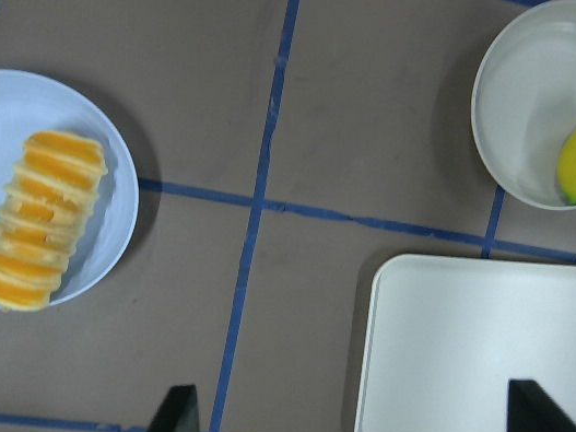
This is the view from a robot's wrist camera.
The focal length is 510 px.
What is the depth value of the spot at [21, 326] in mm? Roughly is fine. Approx. 469 millimetres.
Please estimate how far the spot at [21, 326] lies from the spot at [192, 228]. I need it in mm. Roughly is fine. Approx. 176 millimetres.
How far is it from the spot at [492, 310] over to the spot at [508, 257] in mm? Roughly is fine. Approx. 57 millimetres.
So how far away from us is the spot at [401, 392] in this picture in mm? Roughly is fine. Approx. 517 millimetres.
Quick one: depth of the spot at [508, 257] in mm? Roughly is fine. Approx. 511 millimetres.
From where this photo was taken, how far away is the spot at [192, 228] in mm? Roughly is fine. Approx. 472 millimetres.
